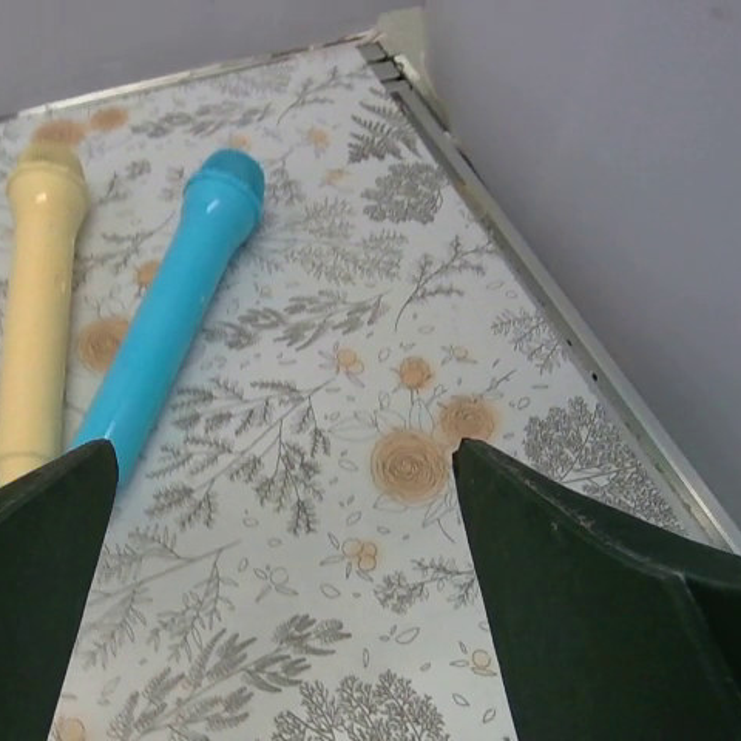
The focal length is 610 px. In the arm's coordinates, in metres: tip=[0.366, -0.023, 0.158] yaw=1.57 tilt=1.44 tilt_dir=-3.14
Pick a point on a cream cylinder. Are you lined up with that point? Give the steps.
Cream cylinder: at (47, 186)
Where the gripper would land, going straight down: (294, 600)
Offset right in the picture ≈ -0.147 m
Offset up in the picture ≈ 0.227 m
Picture right, in the arm's axes = (cos(yaw), sin(yaw)) = (cos(1.57), sin(1.57)) = (0.001, 1.000)
Picture up, in the arm's axes = (-sin(yaw), cos(yaw)) = (-1.000, 0.001)
Move = offset right × picture right + offset up × picture up = -0.147 × (0.001, 1.000) + 0.227 × (-1.000, 0.001) = (-0.227, -0.147) m
New position = tip + move = (0.366, -0.023) + (-0.227, -0.147) = (0.139, -0.170) m
Length of the move = √((-0.227)² + (-0.147)²) = 0.270 m
Lined up (within 0.02 m)? 0.270 ≥ 0.02, so no
